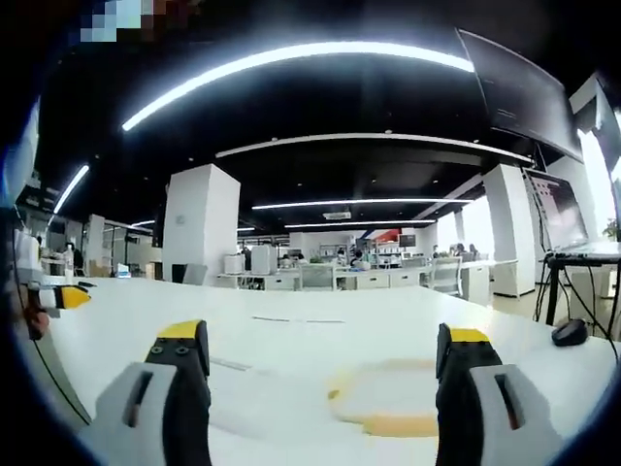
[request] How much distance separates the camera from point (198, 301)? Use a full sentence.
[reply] Along the camera's viewing axis, point (198, 301) is 0.77 m out.
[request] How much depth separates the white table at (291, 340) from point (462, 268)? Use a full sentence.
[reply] The range offset of point (462, 268) beyond the white table at (291, 340) is 1.94 m.
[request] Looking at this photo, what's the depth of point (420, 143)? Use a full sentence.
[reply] Point (420, 143) appears at a camera distance of 2.85 m.
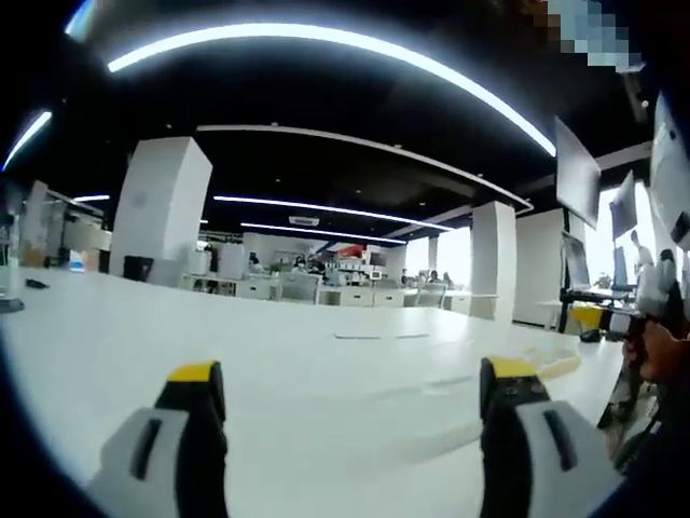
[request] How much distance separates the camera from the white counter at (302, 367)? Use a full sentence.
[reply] Along the camera's viewing axis, the white counter at (302, 367) is 0.36 m out.
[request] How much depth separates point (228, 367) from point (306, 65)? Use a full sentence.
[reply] The range offset of point (306, 65) beyond point (228, 367) is 1.32 m.
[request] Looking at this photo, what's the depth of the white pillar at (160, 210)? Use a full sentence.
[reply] The white pillar at (160, 210) appears at a camera distance of 2.05 m.
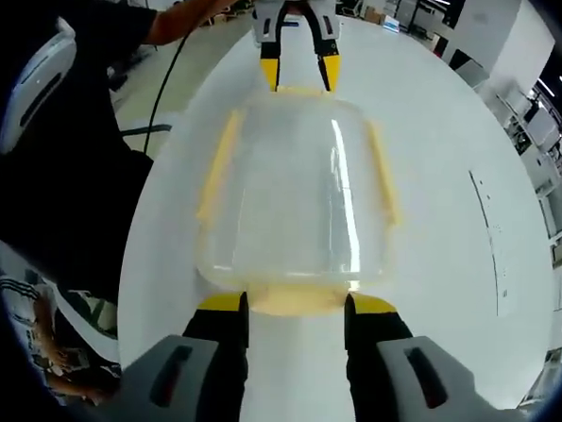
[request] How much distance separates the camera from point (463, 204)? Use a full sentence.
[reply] Along the camera's viewing axis, point (463, 204) is 0.23 m out.
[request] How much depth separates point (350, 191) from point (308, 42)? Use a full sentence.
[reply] The range offset of point (308, 42) beyond point (350, 191) is 0.24 m.
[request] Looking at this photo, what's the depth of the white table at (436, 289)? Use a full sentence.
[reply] The white table at (436, 289) appears at a camera distance of 0.18 m.
